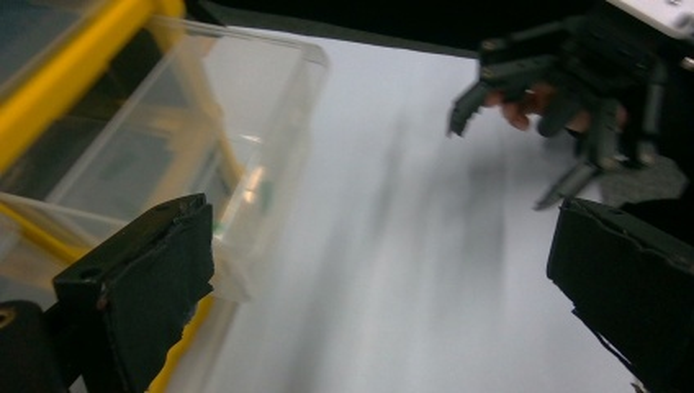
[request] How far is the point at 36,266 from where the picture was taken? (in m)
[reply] 0.156 m
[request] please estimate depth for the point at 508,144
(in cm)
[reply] 40.5 cm
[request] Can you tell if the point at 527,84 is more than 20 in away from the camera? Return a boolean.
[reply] false
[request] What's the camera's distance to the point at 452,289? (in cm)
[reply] 31.3 cm
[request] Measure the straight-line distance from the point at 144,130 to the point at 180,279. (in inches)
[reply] 5.2 in
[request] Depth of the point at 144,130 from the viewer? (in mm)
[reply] 178 mm
